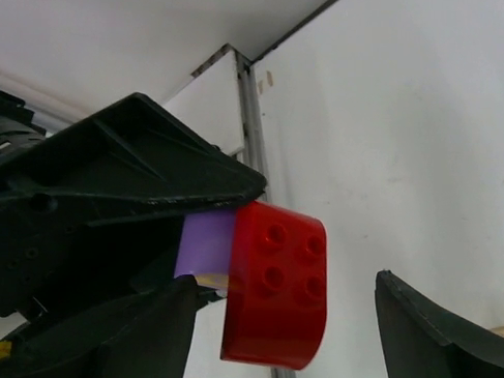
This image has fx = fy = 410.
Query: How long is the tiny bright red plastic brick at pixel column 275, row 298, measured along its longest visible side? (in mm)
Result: Around 55 mm.
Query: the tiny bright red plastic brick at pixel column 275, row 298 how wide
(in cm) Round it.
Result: Around 3 cm.
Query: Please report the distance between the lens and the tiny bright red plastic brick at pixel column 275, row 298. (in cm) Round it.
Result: Around 14 cm.
